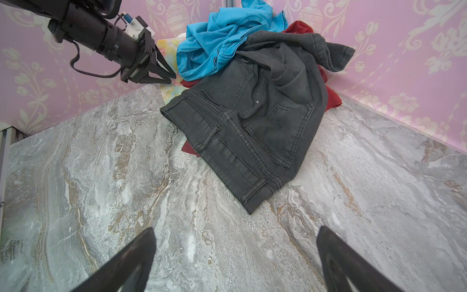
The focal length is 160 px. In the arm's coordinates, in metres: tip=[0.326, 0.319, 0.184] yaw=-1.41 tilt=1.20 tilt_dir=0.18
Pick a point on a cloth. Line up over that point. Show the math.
Cloth: at (214, 38)
Where the gripper would land: (237, 272)
Offset right in the image ~ -0.047 m
Offset up in the image ~ 0.446 m
Image right, in the arm's axes = (cos(yaw), sin(yaw)) = (cos(-1.41), sin(-1.41)) = (0.160, -0.987)
Image up, in the arm's axes = (-sin(yaw), cos(yaw)) = (0.987, 0.160)
Move = offset right * image right + offset up * image up = -0.047 * (0.160, -0.987) + 0.446 * (0.987, 0.160) = (0.433, 0.118) m
Target = tip + move = (0.326, 0.319) + (0.433, 0.118) = (0.759, 0.437) m
Distance to move = sqrt(0.433**2 + 0.118**2) = 0.449 m
Lined up already (within 0.02 m)? 0.449 >= 0.02, so no
